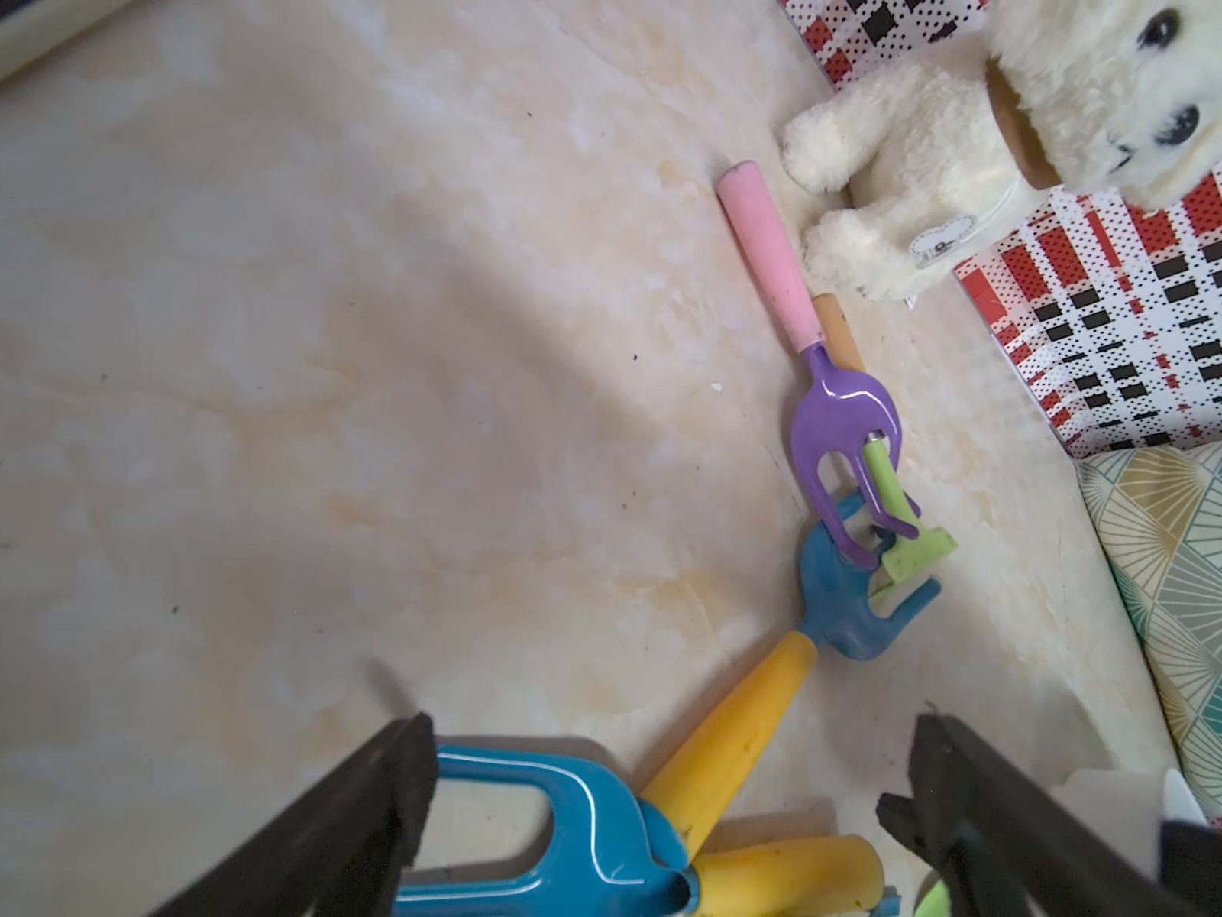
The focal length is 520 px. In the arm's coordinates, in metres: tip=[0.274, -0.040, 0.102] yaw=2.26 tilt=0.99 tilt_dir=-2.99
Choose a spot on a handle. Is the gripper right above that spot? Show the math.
Handle: pixel (746, 199)
Where the gripper would land: (489, 701)
Error right in the image ≈ 0.106 m
Error up in the image ≈ 0.231 m
Image right, in the arm's axes = (cos(yaw), sin(yaw)) = (cos(2.26), sin(2.26)) = (-0.636, 0.772)
Image up, in the arm's axes = (-sin(yaw), cos(yaw)) = (-0.772, -0.636)
Move = error right × image right + error up × image up = 0.106 × (-0.636, 0.772) + 0.231 × (-0.772, -0.636) = (-0.246, -0.065) m
New position = tip + move = (0.274, -0.040) + (-0.246, -0.065) = (0.028, -0.105) m
Length of the move = √((-0.246)² + (-0.065)²) = 0.254 m
Lined up (within 0.02 m)? 0.254 ≥ 0.02, so no
